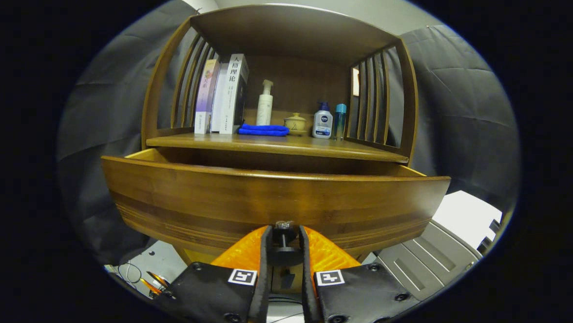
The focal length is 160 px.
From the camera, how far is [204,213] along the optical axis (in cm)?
13.6

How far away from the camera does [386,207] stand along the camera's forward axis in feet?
0.487

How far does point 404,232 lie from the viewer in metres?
0.164

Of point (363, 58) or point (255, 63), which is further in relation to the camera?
point (255, 63)

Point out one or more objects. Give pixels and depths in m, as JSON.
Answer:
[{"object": "table", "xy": [276, 145], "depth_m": 0.247}, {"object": "small dark knob", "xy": [284, 228], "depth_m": 0.135}]

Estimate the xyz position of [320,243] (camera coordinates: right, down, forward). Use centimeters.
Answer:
(2.5, 7.1, 10.4)

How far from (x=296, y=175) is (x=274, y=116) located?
471mm

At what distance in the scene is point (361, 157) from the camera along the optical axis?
25.6cm

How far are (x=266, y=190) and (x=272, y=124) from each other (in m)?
0.467

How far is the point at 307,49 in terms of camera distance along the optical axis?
1.378 ft

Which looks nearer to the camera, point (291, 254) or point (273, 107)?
point (291, 254)

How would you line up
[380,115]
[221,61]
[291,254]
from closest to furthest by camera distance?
[291,254] → [380,115] → [221,61]

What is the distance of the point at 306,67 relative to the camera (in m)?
0.518

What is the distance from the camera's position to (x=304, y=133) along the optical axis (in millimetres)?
506

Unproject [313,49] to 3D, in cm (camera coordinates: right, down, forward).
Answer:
(9.0, -44.6, 41.1)

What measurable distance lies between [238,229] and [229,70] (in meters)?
0.417

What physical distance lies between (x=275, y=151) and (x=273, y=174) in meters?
0.116

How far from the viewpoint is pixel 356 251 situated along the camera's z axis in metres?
0.160
